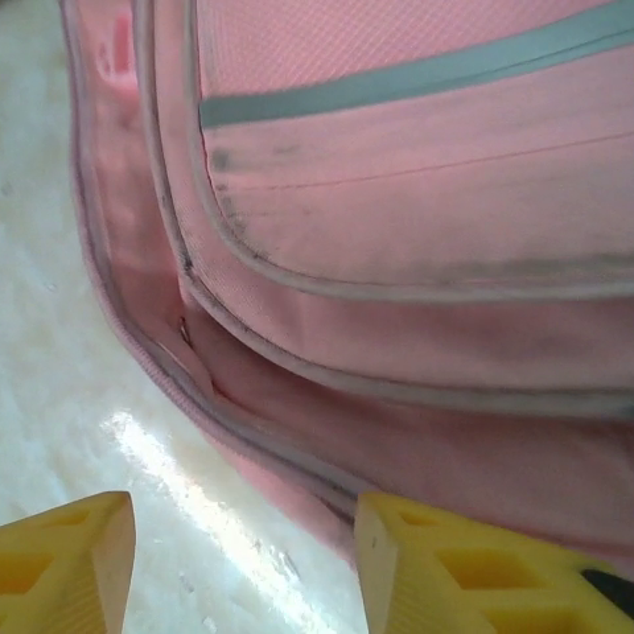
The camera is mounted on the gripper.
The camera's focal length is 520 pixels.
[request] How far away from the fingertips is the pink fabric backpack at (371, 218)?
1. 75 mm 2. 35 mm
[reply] 1
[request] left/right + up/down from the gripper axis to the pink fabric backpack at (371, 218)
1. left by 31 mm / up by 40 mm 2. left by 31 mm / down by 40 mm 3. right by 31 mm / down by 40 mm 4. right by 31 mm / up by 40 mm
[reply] 4
